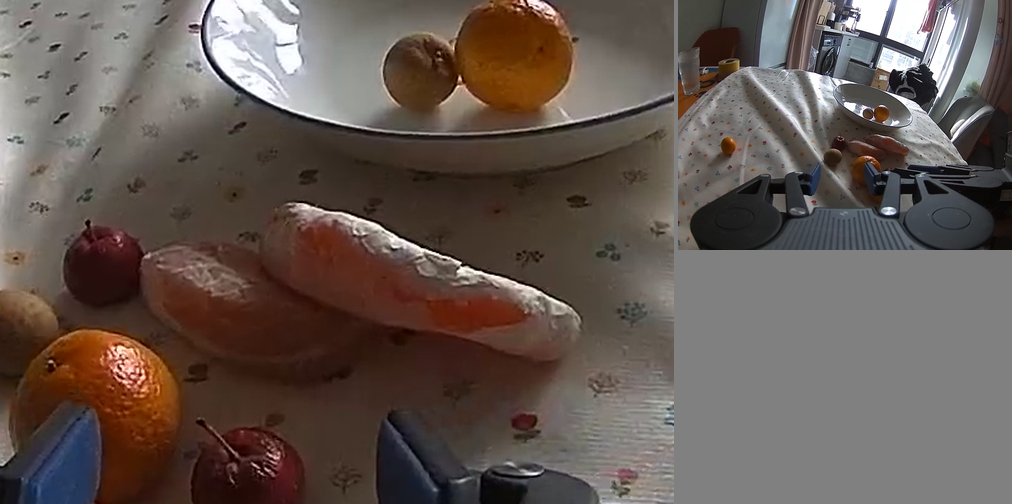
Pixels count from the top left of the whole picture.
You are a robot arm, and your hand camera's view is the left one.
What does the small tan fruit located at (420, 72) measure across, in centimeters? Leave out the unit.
2.6
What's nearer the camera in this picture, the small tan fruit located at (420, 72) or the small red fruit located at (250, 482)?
small red fruit
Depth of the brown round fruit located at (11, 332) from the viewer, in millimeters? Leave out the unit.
256
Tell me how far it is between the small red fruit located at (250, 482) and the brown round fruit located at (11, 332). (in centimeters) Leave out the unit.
9.1
